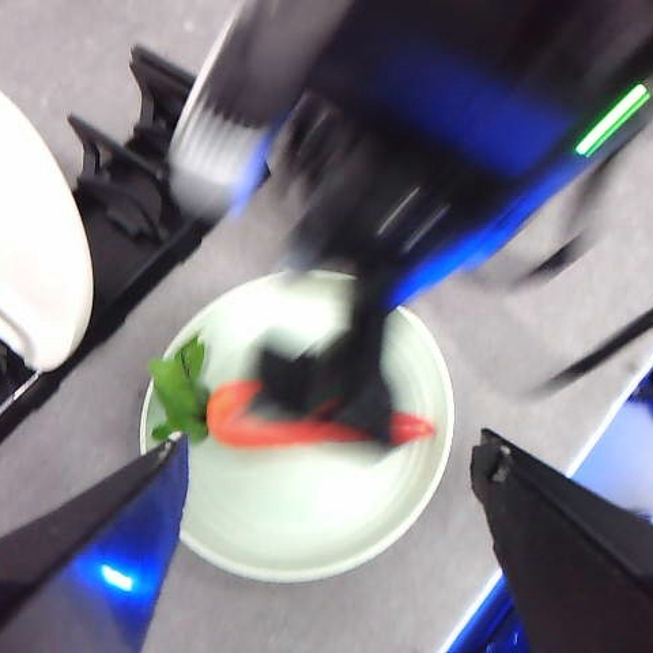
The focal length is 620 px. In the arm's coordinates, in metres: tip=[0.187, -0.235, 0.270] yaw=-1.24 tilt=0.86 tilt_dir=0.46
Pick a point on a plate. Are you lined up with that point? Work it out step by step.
Plate: pixel (295, 529)
Where the gripper would land if lowered straight down: (403, 584)
Gap right in the picture ≈ -0.062 m
Gap up in the picture ≈ 0.031 m
Picture right, in the arm's axes = (cos(yaw), sin(yaw)) = (cos(-1.24), sin(-1.24)) = (0.325, -0.946)
Picture up, in the arm's axes = (-sin(yaw), cos(yaw)) = (0.946, 0.325)
Move = gap right · picture right + gap up · picture up = -0.062 · (0.325, -0.946) + 0.031 · (0.946, 0.325) = (0.009, 0.069) m
New position = tip + move = (0.187, -0.235) + (0.009, 0.069) = (0.196, -0.166) m
Length of the move = √(0.009² + 0.069²) = 0.070 m
Lined up (within 0.02 m)? 0.070 ≥ 0.02, so no
